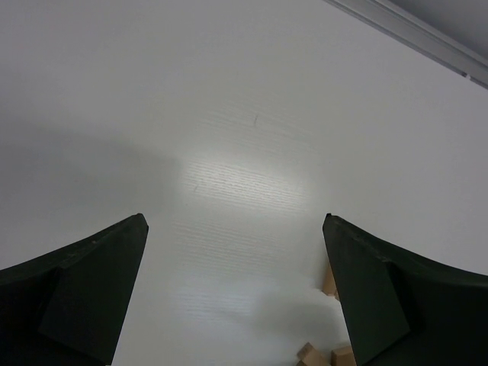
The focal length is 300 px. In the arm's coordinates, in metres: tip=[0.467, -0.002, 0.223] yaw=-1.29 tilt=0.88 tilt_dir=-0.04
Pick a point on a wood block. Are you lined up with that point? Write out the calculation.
Wood block: at (329, 289)
Spot straight below the gripper: (175, 191)
Gap right in the image ≈ 0.214 m
Gap up in the image ≈ -0.149 m
Image right, in the arm's axes = (cos(yaw), sin(yaw)) = (cos(-1.29), sin(-1.29)) = (0.277, -0.961)
Image up, in the arm's axes = (-sin(yaw), cos(yaw)) = (0.961, 0.277)
Move = gap right * image right + gap up * image up = 0.214 * (0.277, -0.961) + (-0.149) * (0.961, 0.277) = (-0.084, -0.247) m
Target = tip + move = (0.467, -0.002) + (-0.084, -0.247) = (0.383, -0.249) m
Length of the move = sqrt((-0.084)^2 + (-0.247)^2) = 0.261 m
Lined up (within 0.02 m)? 0.261 >= 0.02, so no
